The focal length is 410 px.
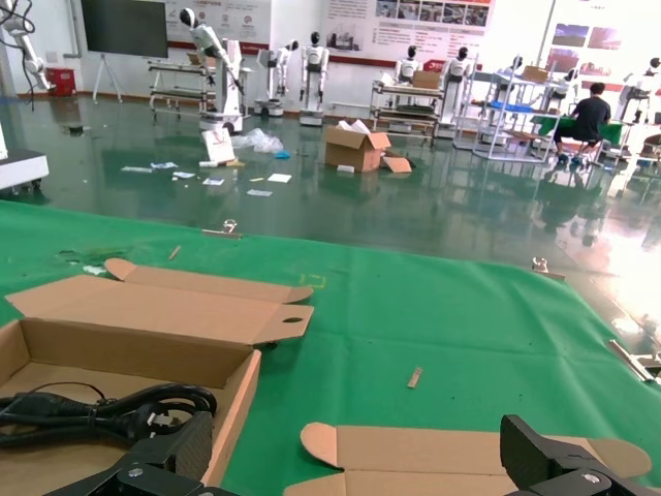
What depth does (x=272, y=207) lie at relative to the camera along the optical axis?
3.135 meters

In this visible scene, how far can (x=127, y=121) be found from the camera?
5.069m

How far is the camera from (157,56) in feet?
18.059

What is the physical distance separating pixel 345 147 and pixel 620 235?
257.8 centimetres

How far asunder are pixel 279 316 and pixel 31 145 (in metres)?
4.544

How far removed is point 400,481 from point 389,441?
0.136 ft

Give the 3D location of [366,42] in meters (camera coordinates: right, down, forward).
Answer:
(0.446, -2.778, 5.378)

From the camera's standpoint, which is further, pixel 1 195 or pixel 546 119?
pixel 546 119

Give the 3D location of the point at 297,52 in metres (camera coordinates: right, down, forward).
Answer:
(-0.483, -2.758, 5.594)

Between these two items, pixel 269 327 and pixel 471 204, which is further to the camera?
pixel 471 204

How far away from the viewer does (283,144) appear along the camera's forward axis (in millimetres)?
4882

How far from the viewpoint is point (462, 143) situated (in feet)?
17.616

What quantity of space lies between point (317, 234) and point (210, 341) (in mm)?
2407

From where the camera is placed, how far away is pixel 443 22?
5.134 m

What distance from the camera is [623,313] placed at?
7.044ft

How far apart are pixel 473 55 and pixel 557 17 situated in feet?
3.224

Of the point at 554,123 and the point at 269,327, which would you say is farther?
the point at 554,123

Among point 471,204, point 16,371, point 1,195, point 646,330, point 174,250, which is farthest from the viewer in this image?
point 471,204

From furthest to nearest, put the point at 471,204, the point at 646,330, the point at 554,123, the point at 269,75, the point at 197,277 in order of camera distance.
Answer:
the point at 269,75
the point at 554,123
the point at 471,204
the point at 646,330
the point at 197,277

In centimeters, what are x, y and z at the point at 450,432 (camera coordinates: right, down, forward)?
(11.1, 17.1, 37.8)

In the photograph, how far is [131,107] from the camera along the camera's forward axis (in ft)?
18.853

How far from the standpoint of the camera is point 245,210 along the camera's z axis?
3012 millimetres

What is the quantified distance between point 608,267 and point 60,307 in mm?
3119
